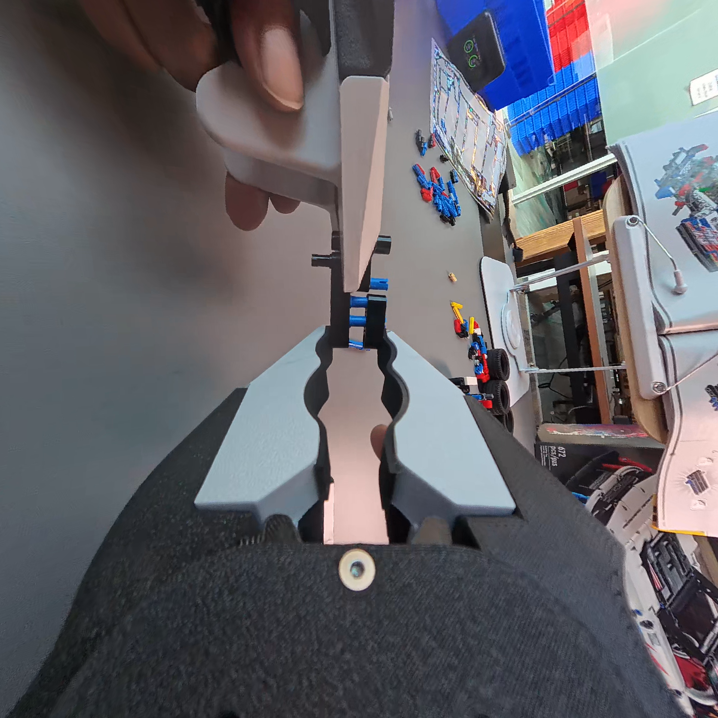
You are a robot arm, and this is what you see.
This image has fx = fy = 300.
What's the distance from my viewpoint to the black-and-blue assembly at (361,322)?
12.5 centimetres
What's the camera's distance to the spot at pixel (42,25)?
10.9 centimetres
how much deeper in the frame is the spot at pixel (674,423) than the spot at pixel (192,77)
21.5 centimetres
